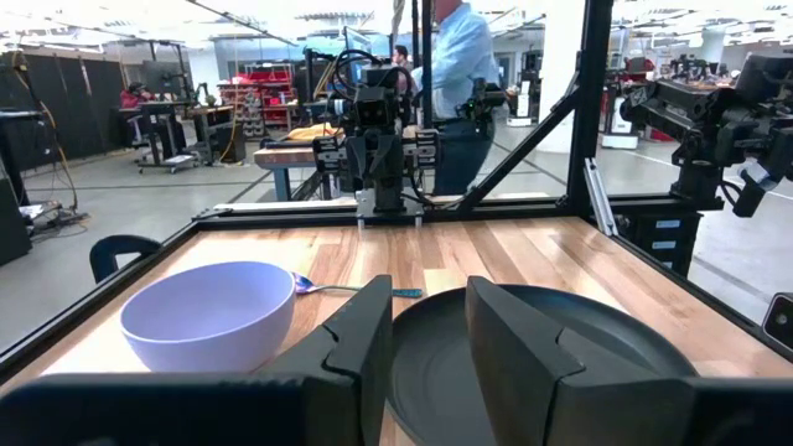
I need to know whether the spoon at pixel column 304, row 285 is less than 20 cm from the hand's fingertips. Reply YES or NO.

NO

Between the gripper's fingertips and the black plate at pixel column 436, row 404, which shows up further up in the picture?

In the picture, the gripper's fingertips appear further up.

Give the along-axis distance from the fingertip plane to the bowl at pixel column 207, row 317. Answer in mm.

About 262 mm, forward only.

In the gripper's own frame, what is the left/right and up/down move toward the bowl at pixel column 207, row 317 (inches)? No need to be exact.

It's 8 in left and 7 in down.

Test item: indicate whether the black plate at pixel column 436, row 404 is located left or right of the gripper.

Should be right.

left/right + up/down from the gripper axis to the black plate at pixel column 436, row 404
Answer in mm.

Move 20 mm right and 196 mm down.

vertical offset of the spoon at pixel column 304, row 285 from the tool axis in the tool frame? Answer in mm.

Go 201 mm down.

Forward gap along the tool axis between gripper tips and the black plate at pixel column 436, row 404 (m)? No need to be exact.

About 0.16 m.

